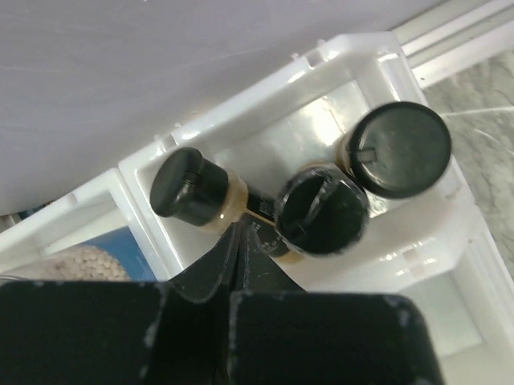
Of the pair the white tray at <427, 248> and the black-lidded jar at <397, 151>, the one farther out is the white tray.
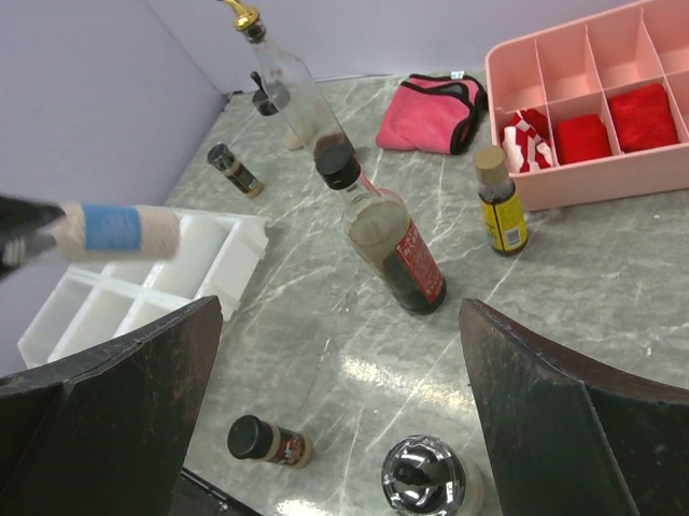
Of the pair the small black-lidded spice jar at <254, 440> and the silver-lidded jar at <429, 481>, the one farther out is the small black-lidded spice jar.
